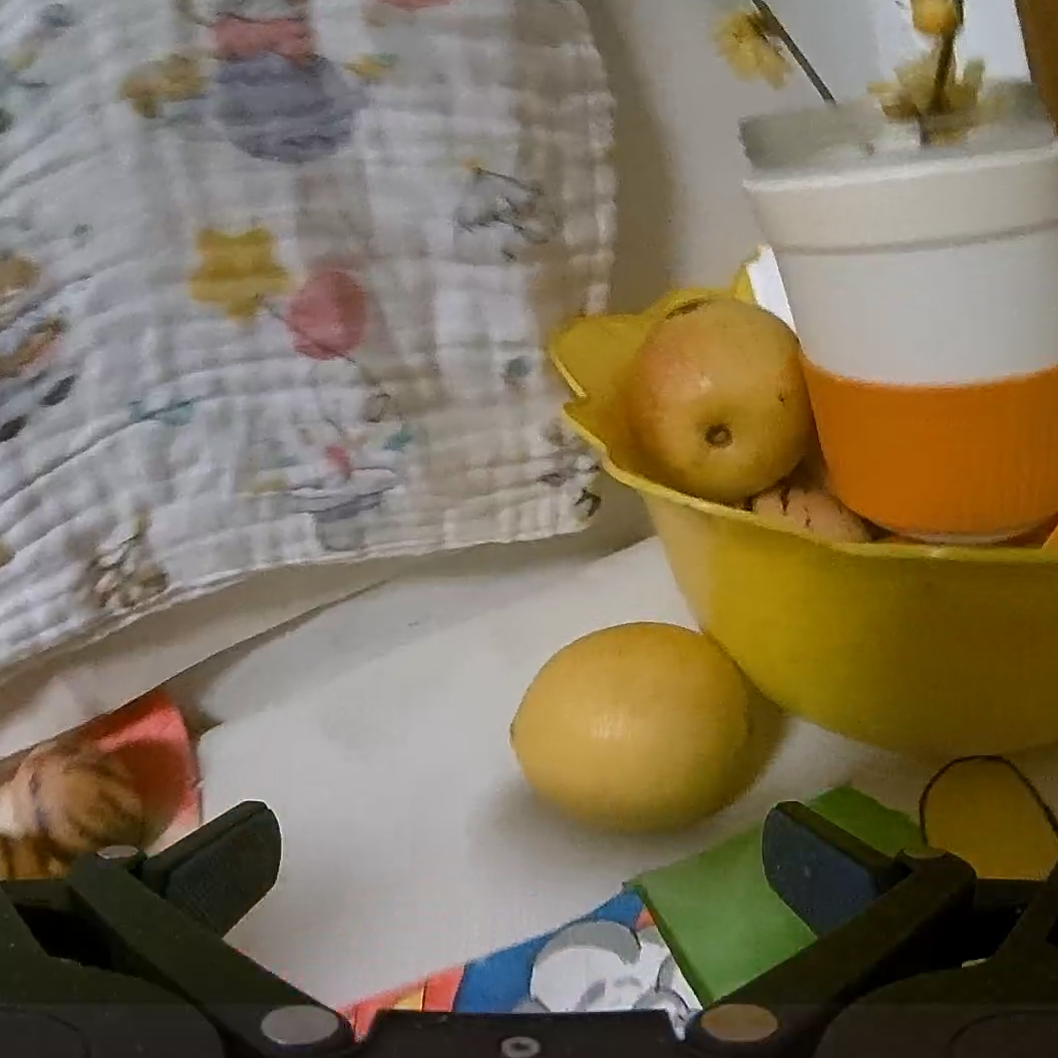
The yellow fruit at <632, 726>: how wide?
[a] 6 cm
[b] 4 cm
a
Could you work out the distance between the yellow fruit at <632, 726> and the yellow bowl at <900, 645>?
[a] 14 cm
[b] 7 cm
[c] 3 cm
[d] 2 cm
b
